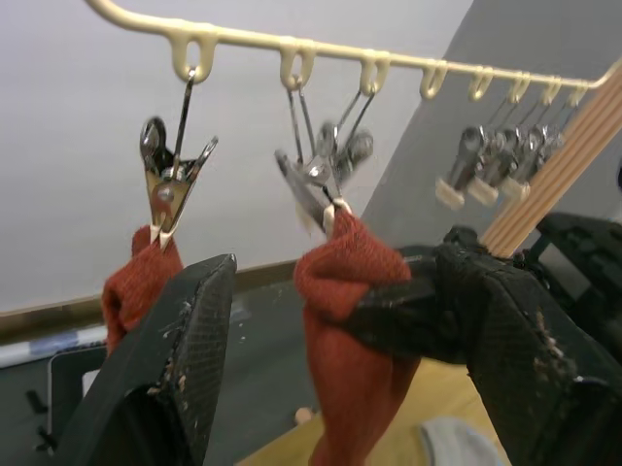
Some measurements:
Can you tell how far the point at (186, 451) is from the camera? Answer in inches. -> around 2.4 in
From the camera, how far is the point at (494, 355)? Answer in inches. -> around 3.0 in
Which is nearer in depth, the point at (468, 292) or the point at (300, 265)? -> the point at (468, 292)
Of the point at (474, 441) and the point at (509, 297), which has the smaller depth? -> the point at (509, 297)
